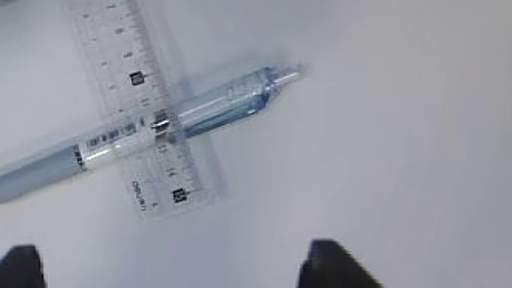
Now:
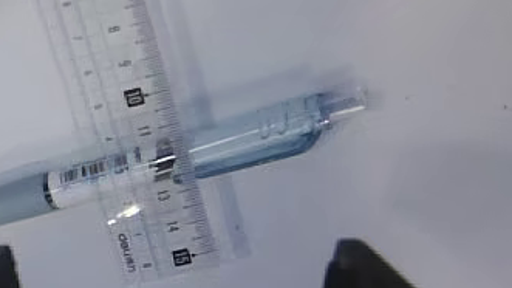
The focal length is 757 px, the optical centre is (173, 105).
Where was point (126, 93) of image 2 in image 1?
[131, 76]
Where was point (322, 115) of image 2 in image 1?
[269, 81]
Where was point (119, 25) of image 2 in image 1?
[123, 28]
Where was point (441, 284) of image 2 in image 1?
[370, 201]
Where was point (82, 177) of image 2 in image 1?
[103, 142]
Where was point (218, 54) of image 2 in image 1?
[194, 46]
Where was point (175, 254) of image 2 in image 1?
[174, 193]
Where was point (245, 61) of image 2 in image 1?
[213, 48]
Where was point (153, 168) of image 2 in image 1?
[154, 129]
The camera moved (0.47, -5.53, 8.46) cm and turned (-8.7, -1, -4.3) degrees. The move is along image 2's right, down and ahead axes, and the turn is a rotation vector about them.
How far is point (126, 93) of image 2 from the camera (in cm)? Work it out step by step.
In image 1: (131, 76)
Lens distortion: small
Corrected for the turn = (131, 76) rotated by (8.7, 1, 4.3) degrees = (150, -43)
Parallax in y = -43 − 93 = -136 px
Pixels from centre = -43 − 105 = -148 px
Depth = (focal length × move down − pixels from centre × move ahead) ÷ parallax = (757 × (-5.53) − (-148) × 8.46) ÷ (-136) = (-4186.21 − (-1252.08)) ÷ (-136) = -2934.13 ÷ (-136) = 21.6 cm
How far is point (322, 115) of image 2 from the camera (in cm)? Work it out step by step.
In image 1: (269, 81)
Lens distortion: small
Corrected for the turn = (269, 81) rotated by (8.7, 1, 4.3) degrees = (290, -28)
Parallax in y = -28 − 115 = -143 px
Pixels from centre = -28 − 105 = -133 px
Depth = (focal length × move down − pixels from centre × move ahead) ÷ parallax = (757 × (-5.53) − (-133) × 8.46) ÷ (-143) = (-4186.21 − (-1125.18)) ÷ (-143) = -3061.03 ÷ (-143) = 21.4 cm
